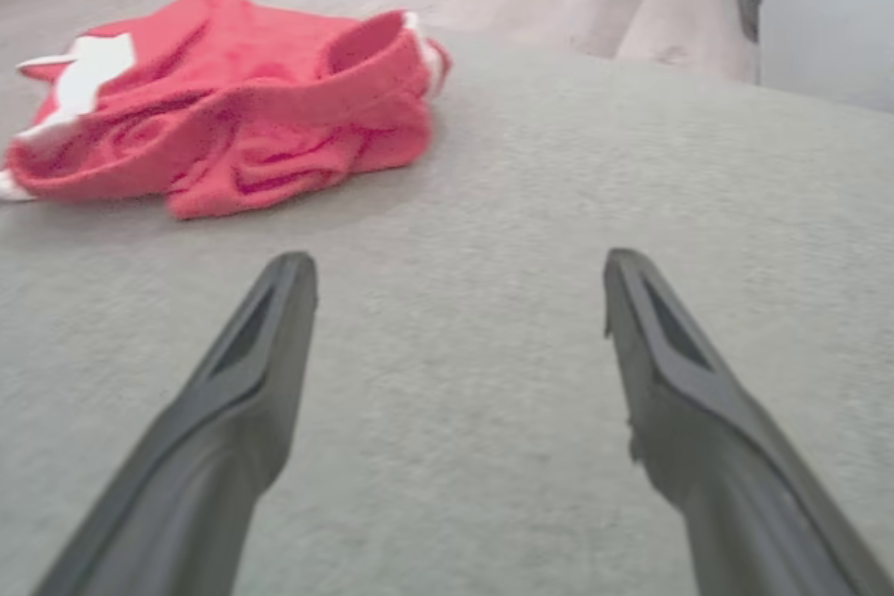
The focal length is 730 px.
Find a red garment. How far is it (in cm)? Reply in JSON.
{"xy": [227, 103], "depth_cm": 26.7}
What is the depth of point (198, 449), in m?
0.074
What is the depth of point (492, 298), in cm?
24.1
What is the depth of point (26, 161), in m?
0.264
